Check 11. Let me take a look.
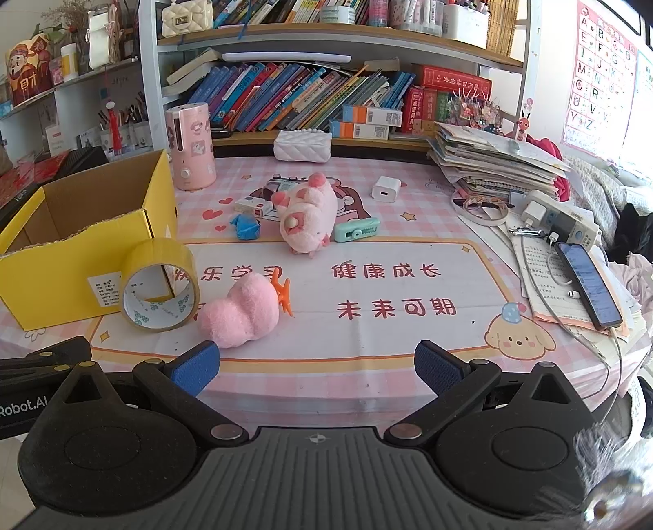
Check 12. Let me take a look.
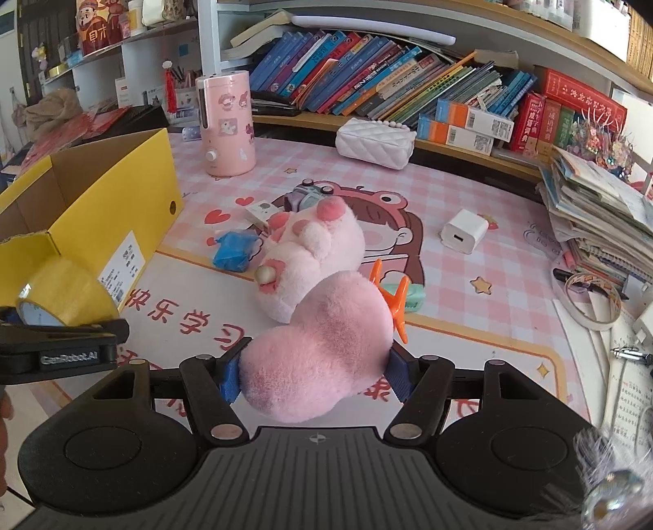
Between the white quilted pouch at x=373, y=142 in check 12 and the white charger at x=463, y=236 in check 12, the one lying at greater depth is the white quilted pouch.
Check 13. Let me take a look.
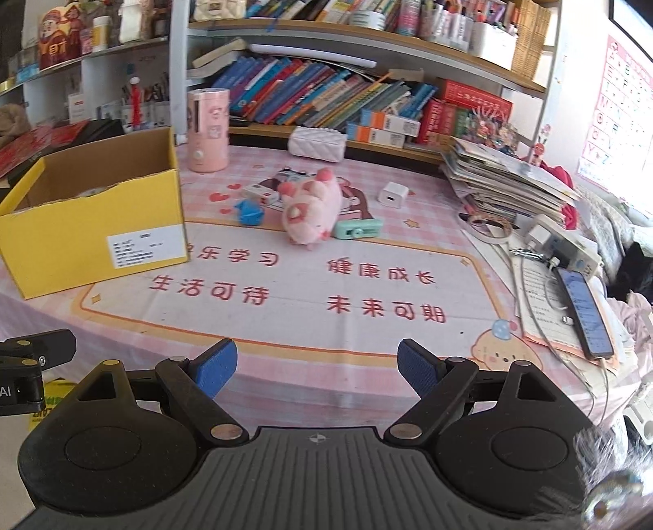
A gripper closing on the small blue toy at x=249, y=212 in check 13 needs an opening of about 3.7 cm.
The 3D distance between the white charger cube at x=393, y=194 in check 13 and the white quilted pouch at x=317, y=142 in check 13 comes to 21.9 cm.
